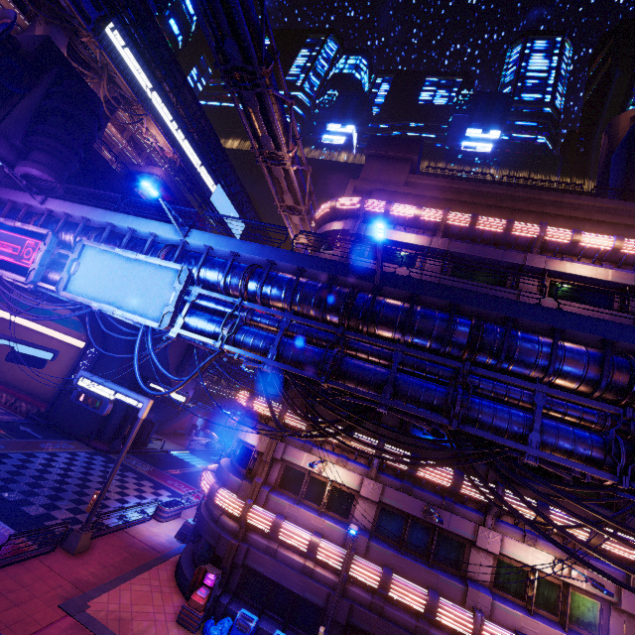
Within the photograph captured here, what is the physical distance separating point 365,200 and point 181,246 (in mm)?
11394

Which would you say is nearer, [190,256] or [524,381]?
[524,381]

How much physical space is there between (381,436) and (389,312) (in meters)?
4.78

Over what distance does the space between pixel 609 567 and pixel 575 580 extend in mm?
2557

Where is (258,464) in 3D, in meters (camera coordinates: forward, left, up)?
(16.17, 3.01, -7.50)

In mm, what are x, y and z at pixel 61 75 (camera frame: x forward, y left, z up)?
(23297, 18820, 17727)

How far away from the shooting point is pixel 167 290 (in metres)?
14.7

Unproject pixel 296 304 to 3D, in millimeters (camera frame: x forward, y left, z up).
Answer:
(14000, 941, 591)

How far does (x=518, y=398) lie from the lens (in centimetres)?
1212

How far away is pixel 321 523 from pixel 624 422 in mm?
12531

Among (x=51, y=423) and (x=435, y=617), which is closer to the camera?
(x=435, y=617)

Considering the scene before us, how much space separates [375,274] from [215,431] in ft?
190

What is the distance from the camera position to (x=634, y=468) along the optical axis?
10117 mm

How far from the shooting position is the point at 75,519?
1770 centimetres

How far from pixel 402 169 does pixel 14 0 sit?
4661 centimetres

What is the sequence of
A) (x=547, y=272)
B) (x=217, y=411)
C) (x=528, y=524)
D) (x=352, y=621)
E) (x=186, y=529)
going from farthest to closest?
(x=217, y=411) → (x=186, y=529) → (x=547, y=272) → (x=352, y=621) → (x=528, y=524)

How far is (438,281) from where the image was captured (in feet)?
58.5

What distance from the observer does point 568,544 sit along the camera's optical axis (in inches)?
505

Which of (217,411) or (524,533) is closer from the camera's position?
(524,533)

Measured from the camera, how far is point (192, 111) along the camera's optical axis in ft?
165

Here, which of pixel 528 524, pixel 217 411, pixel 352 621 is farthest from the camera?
pixel 217 411

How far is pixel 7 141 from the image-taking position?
811 inches

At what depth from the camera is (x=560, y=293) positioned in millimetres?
17078
